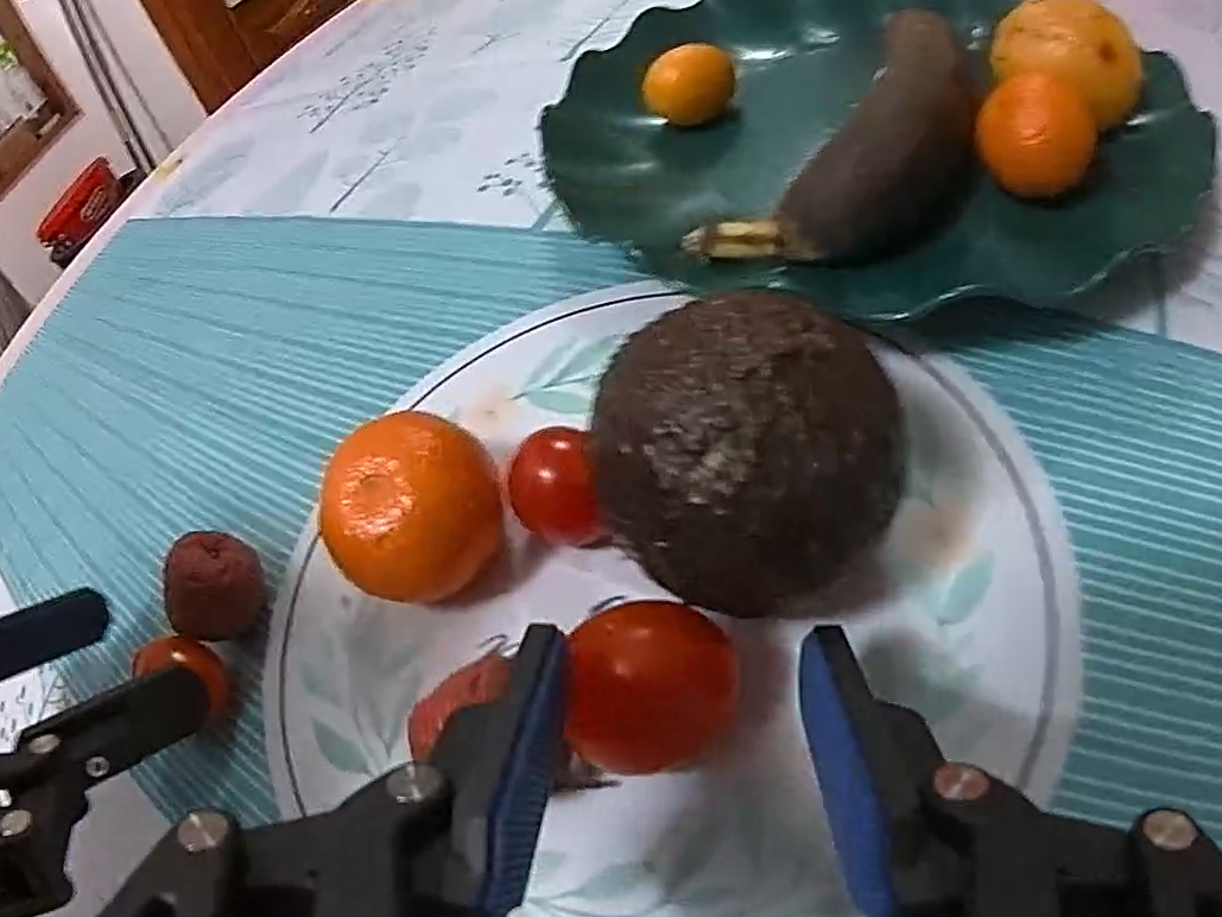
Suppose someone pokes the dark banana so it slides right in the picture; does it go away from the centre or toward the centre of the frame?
away from the centre

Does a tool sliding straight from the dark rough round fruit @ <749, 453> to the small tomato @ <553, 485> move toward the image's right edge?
no

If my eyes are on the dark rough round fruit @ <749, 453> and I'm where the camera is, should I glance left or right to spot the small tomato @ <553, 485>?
left

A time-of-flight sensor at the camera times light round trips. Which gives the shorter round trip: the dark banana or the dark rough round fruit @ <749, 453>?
the dark rough round fruit

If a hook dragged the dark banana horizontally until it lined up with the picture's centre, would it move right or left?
left

